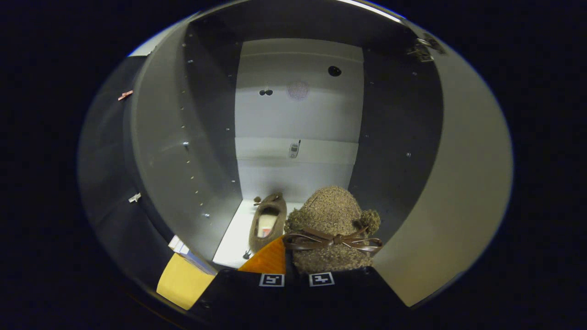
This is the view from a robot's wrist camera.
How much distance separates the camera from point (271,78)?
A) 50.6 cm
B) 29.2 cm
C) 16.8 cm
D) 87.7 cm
B) 29.2 cm

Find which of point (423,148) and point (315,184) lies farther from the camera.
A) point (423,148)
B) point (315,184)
B) point (315,184)

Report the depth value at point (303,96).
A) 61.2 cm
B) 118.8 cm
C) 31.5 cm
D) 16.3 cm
C) 31.5 cm

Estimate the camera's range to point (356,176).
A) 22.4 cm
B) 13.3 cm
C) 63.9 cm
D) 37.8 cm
D) 37.8 cm

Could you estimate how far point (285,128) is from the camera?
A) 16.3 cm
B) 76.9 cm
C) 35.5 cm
C) 35.5 cm

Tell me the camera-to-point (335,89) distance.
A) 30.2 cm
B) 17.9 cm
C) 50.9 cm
A) 30.2 cm

